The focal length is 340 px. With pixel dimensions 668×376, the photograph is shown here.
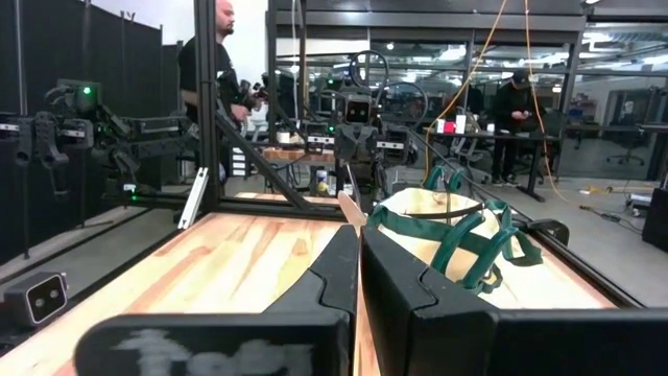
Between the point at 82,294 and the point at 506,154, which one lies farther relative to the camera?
the point at 506,154

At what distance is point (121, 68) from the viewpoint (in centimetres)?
287.7

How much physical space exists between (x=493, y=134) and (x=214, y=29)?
389.6cm

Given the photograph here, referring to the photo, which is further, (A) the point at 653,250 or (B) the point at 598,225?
(B) the point at 598,225

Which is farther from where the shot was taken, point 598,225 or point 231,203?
point 598,225

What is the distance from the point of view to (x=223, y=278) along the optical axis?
0.513 m

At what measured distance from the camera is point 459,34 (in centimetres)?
447.9

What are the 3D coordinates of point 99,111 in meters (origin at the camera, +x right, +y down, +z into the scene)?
(-0.522, -0.170, 0.754)

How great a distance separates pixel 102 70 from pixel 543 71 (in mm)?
4929

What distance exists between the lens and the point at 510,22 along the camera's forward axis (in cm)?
434.1

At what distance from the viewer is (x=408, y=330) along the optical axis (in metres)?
0.064

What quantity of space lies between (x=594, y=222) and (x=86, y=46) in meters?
4.665

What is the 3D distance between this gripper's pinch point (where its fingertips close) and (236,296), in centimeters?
40.9

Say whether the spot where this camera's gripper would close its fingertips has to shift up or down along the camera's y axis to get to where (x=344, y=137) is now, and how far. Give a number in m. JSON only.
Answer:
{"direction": "up", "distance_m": 0.103}

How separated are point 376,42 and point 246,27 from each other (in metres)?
1.942

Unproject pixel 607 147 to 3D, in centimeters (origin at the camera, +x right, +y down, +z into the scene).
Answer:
(371.9, -52.7, 452.6)

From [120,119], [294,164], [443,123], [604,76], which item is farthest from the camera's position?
[604,76]

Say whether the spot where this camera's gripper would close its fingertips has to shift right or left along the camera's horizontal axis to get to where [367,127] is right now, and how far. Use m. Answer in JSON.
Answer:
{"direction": "right", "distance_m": 0.052}

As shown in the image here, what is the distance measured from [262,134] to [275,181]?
1362 millimetres

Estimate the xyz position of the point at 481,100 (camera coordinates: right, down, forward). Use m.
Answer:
(1.961, -1.131, 4.438)

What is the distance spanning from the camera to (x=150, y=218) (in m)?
3.017

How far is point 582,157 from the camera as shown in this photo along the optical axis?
15.043ft

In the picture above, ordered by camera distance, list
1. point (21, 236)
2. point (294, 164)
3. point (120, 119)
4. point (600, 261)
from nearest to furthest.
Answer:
point (120, 119) → point (294, 164) → point (21, 236) → point (600, 261)

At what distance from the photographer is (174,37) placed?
3.503 metres

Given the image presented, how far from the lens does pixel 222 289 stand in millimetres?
481

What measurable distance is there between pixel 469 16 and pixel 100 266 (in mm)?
4830

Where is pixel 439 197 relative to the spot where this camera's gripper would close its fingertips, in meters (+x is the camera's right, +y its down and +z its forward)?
(0.142, -0.003, 0.373)
